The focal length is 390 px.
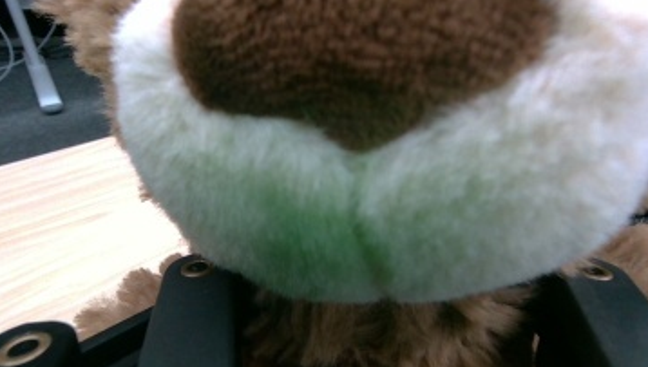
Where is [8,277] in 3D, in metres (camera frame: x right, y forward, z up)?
(-0.239, 0.304, -0.071)

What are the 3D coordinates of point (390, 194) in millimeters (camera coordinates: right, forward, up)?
(9, 53, -1)

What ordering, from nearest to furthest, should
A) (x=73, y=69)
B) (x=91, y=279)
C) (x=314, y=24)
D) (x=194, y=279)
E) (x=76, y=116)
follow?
1. (x=314, y=24)
2. (x=194, y=279)
3. (x=91, y=279)
4. (x=76, y=116)
5. (x=73, y=69)

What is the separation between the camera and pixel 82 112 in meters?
1.516

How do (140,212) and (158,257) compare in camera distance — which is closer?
(158,257)

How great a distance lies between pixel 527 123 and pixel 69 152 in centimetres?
47.1

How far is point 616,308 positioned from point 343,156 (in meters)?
0.051

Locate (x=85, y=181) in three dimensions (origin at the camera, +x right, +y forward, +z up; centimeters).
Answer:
(-23.2, 38.9, 0.2)

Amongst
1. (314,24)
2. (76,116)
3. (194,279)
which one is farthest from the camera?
(76,116)

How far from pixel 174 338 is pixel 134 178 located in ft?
1.252

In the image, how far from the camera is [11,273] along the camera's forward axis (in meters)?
0.306

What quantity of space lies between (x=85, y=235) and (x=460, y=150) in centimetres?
36.8

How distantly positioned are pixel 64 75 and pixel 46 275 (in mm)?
1741

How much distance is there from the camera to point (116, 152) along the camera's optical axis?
0.427m

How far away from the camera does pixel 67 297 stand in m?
0.297

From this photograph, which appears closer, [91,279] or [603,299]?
[603,299]

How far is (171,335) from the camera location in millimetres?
59

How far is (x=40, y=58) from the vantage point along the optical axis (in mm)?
1722

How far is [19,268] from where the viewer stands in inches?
12.23

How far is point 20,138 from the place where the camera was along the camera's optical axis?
1.371 meters

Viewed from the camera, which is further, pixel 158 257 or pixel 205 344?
pixel 158 257

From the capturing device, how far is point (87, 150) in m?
0.423

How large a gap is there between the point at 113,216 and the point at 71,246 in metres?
0.042
